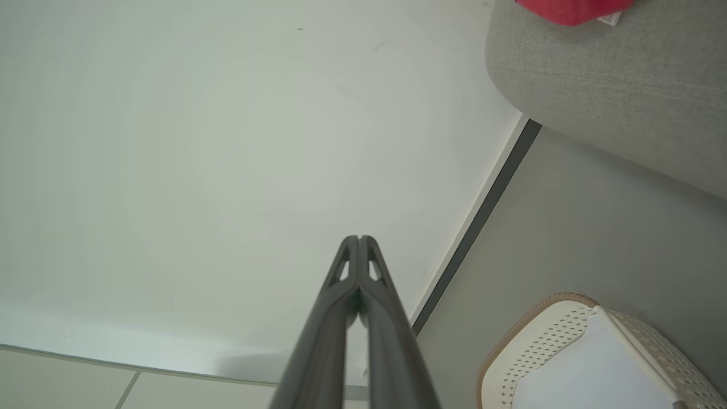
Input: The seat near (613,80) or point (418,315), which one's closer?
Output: For point (418,315) versus the seat near (613,80), closer to the camera is the seat near (613,80).
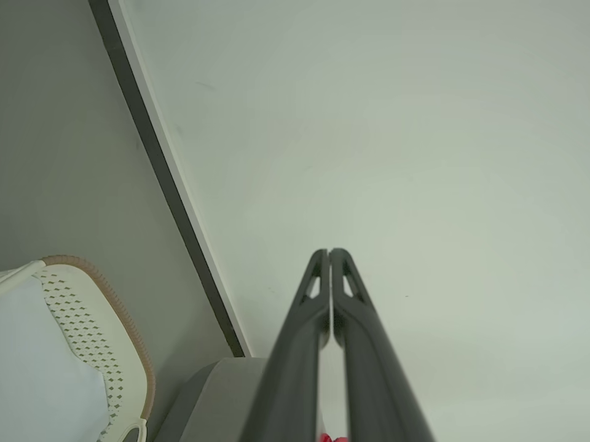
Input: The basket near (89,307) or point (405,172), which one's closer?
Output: For point (405,172) versus the basket near (89,307), closer to the camera is the basket near (89,307).
